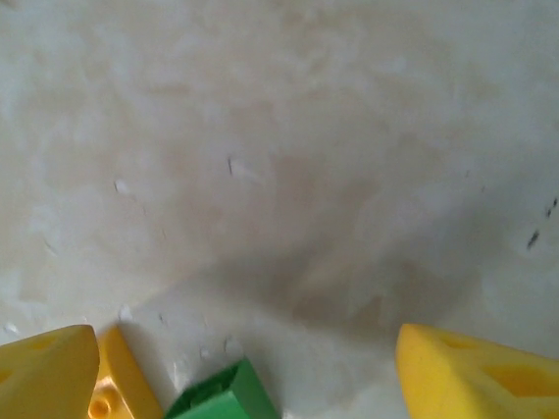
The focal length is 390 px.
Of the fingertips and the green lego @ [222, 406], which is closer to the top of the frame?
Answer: The fingertips.
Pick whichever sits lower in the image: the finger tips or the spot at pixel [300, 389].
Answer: The spot at pixel [300, 389].
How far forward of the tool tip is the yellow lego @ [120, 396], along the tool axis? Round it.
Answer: Approx. 3 centimetres.
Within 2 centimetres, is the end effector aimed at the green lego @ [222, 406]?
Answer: No.
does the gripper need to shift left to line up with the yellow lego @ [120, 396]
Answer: Yes.
